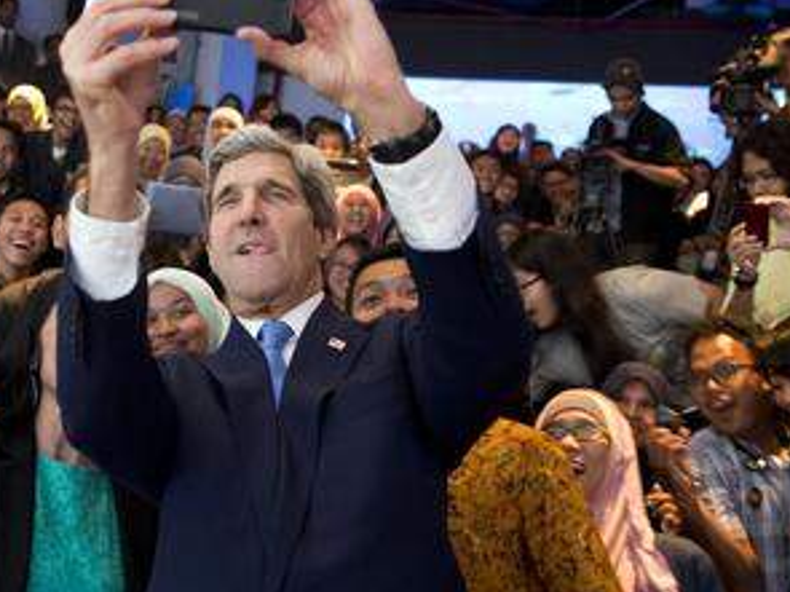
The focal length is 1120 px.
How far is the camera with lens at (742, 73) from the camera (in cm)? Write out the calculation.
Edges: (750, 38), (750, 121)
True size ≈ 32.5 cm
Size in the image = 121 - 38 = 83 px
Distance from the camera = focal length × true size / size in the image = 1120 × 32.5 / 83 = 438.6 cm
